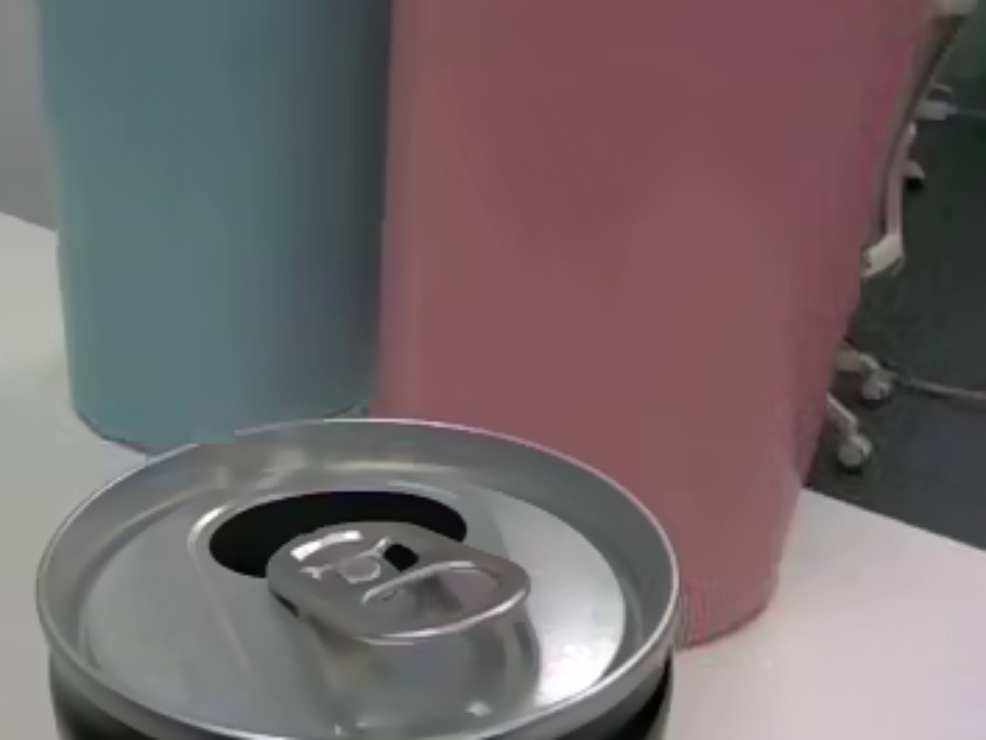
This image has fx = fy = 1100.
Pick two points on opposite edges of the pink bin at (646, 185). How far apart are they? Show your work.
Actual size ≈ 13.9 cm
Edge pixels: (386, 232), (859, 273)
Apparent size = √((859 - 386)² + (273 - 232)²) = 475 px
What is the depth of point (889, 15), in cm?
27.0
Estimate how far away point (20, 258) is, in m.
0.666
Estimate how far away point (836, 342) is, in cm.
32.8
